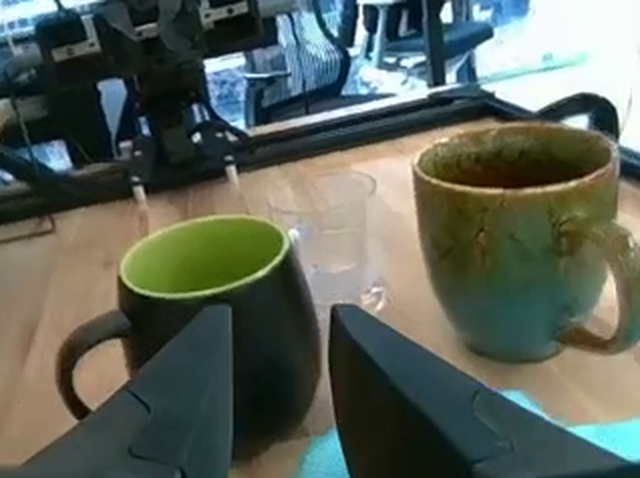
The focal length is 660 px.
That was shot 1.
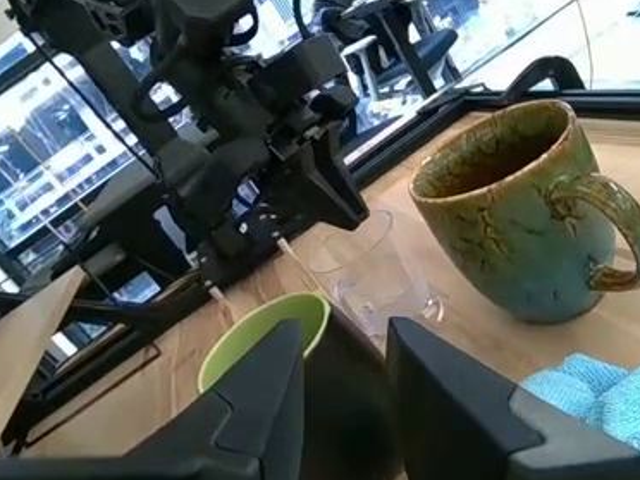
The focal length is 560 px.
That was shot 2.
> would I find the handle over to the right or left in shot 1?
left
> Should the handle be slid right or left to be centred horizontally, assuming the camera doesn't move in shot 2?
left
